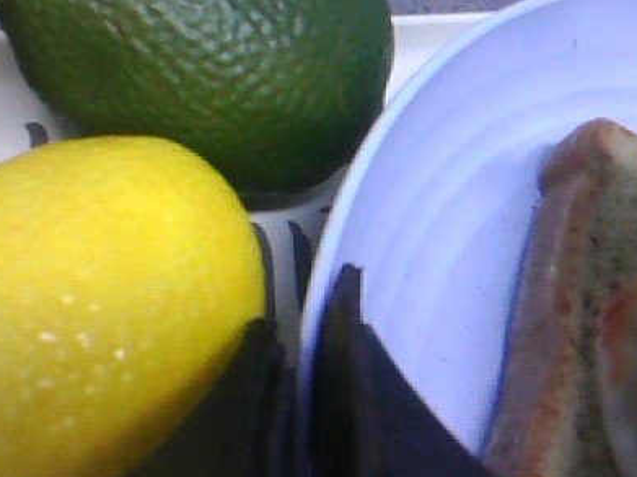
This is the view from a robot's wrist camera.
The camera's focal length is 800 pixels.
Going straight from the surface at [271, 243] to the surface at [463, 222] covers 5 centimeters.
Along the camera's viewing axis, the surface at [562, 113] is 20 centimeters out.
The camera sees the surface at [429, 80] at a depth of 16 centimeters.
